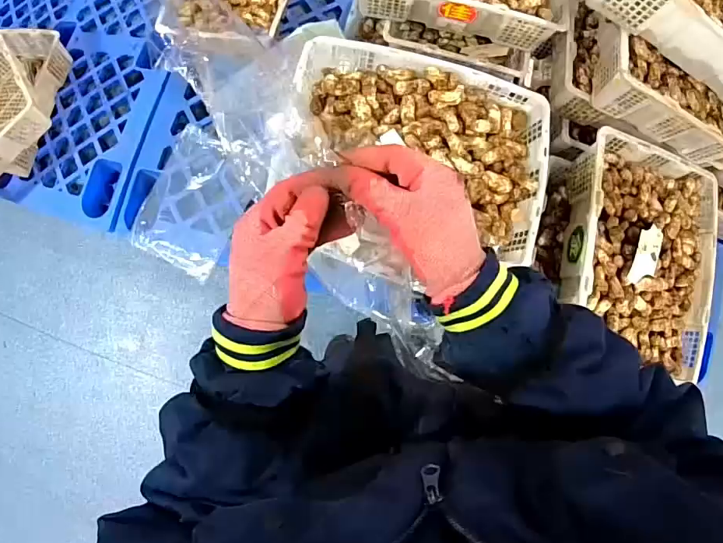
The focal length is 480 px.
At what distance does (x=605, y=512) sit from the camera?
191 millimetres

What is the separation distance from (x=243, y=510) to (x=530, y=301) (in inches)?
9.31

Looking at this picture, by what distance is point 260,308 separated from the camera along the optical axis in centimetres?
32.6

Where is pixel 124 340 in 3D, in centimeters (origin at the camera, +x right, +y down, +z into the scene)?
(-70.0, 20.8, 128.9)

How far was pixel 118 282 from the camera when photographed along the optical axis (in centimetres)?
129.8

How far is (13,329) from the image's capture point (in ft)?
4.123

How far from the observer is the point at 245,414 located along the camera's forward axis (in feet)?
1.087

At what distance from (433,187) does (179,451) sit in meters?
0.263

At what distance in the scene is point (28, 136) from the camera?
102.2cm

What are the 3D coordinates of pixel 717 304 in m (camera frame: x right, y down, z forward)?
(1.303, 0.119, 1.386)

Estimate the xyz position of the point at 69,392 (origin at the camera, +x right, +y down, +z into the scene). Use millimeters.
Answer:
(-898, 377, 1251)

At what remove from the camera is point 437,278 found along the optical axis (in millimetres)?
334

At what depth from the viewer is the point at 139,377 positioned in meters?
1.285

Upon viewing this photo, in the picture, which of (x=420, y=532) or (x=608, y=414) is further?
(x=608, y=414)

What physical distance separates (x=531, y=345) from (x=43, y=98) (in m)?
1.461

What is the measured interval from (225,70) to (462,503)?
1240 millimetres

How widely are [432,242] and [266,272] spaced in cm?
11.7

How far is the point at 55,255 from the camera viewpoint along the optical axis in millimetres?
1286

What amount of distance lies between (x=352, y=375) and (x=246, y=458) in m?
0.241
